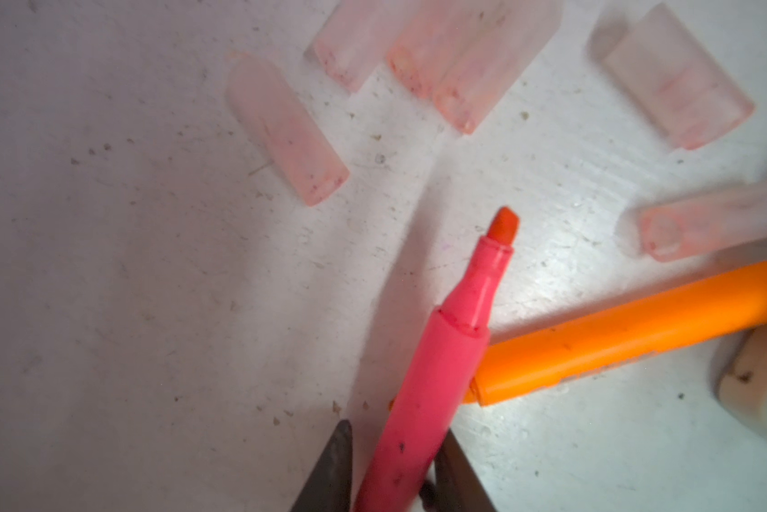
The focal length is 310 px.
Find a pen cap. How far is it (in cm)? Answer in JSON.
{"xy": [711, 222], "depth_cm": 8.2}
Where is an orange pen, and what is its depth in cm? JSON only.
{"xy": [690, 320], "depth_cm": 8.2}
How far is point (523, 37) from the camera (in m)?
0.080
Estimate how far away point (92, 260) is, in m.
0.097
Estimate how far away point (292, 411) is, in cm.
10.0
